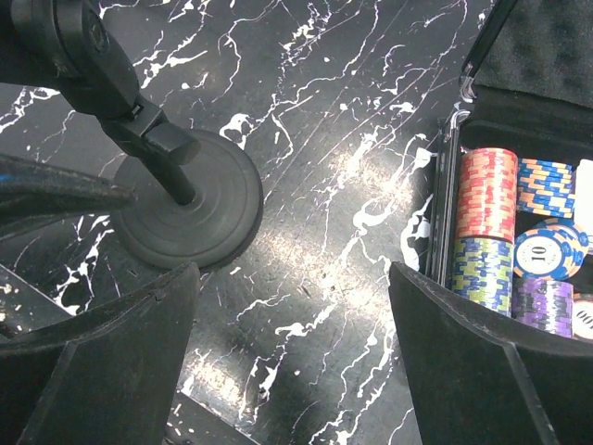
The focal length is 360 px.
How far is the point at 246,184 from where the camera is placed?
0.894 ft

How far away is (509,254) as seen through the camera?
0.24 m

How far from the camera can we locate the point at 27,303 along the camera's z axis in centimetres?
26.3

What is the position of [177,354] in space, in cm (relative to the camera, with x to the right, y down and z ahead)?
(-4.0, 4.3, 12.2)

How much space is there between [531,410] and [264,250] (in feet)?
0.75

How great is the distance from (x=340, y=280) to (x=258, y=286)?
0.206ft

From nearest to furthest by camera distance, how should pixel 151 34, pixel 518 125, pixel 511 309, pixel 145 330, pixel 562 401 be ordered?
pixel 562 401 → pixel 145 330 → pixel 511 309 → pixel 518 125 → pixel 151 34

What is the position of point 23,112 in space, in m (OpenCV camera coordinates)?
(-0.223, -0.093, 0.293)

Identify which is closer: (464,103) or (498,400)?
(498,400)

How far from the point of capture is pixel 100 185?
13.4cm

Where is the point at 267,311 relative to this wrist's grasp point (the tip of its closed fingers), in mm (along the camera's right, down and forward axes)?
(-21, 43, 120)

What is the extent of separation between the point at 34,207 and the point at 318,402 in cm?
21.5

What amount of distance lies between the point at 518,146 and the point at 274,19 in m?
0.23

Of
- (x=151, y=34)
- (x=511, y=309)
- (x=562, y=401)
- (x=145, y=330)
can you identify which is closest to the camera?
(x=562, y=401)

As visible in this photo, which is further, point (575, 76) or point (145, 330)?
point (575, 76)

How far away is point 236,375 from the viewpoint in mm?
258

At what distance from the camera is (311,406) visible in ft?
0.84

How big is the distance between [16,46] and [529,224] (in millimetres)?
321

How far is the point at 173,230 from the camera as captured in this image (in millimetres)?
260

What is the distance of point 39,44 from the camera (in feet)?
0.33

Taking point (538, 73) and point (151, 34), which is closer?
point (538, 73)

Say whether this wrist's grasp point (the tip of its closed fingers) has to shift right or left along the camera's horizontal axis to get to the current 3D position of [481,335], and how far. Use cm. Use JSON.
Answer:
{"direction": "right", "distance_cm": 4.1}

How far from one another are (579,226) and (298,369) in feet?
0.76

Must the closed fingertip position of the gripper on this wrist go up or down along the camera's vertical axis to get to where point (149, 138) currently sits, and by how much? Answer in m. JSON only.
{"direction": "up", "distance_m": 0.053}

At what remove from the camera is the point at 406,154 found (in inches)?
12.09

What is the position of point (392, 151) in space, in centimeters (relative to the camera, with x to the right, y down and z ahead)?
(8.1, -6.3, 30.7)

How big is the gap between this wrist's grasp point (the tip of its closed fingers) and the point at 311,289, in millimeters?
130
